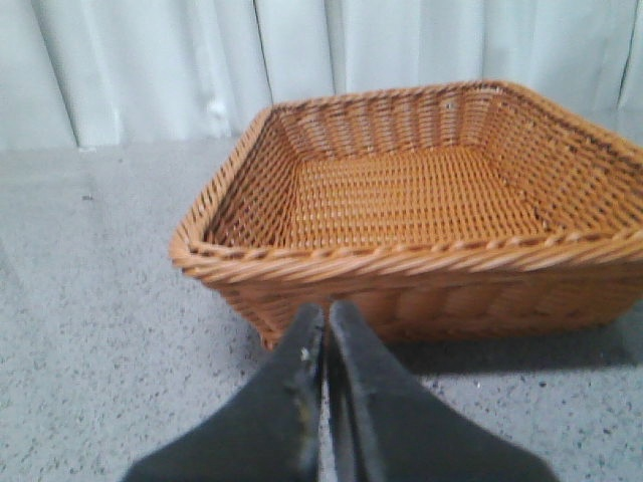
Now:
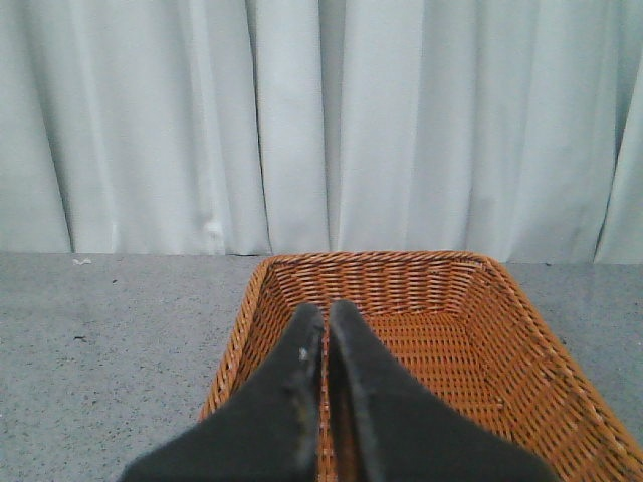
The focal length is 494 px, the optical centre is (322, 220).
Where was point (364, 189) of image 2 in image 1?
[369, 47]
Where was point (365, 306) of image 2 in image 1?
[376, 147]
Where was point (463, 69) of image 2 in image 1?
out of view
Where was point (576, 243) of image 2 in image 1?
[599, 86]
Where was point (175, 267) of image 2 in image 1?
[181, 148]
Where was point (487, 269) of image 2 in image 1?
[505, 89]
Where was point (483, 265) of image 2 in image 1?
[500, 88]
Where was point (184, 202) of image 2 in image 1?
[184, 80]
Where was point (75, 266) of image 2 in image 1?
[81, 154]
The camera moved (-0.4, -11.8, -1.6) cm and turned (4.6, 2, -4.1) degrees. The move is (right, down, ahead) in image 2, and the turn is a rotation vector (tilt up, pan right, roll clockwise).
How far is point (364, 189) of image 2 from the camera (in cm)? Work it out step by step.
Match in image 1: (369, 47)
Lens distortion: small
With the camera's turn undone = (369, 47) rotated by (-4.6, -2, 4.1) degrees = (361, 94)
Parallax in y = 94 − 189 = -95 px
Pixels from centre = 94 − 220 = -126 px
Depth = (focal length × move down − pixels from centre × move ahead) / parallax = (494 × (-11.8) − (-126) × (-1.6)) / (-95) = (-5829.2 − 201.6) / (-95) = -6030.8 / (-95) = 63.5 cm
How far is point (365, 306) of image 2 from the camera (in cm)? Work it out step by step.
Match in image 1: (376, 147)
Lens distortion: small
With the camera's turn undone = (376, 147) rotated by (-4.6, -2, 4.1) degrees = (362, 191)
Parallax in y = 191 − 306 = -115 px
Pixels from centre = 191 − 220 = -29 px
Depth = (focal length × move down − pixels from centre × move ahead) / parallax = (494 × (-11.8) − (-29) × (-1.6)) / (-115) = (-5829.2 − 46.4) / (-115) = -5875.6 / (-115) = 51.1 cm
